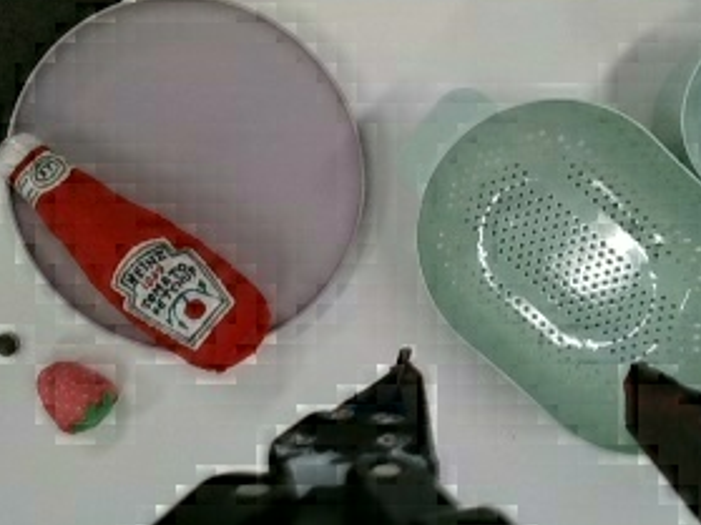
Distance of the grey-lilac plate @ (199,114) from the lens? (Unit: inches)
Roughly 22.3 inches.
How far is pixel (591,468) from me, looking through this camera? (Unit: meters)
About 0.570 meters from the camera.
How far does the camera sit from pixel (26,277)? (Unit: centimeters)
Roughly 57.9 centimeters.
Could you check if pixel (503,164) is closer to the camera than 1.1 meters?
yes
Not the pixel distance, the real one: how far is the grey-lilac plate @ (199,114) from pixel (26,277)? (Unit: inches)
The distance is about 6.9 inches.
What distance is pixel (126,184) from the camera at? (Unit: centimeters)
The camera is 56.6 centimeters from pixel (126,184).
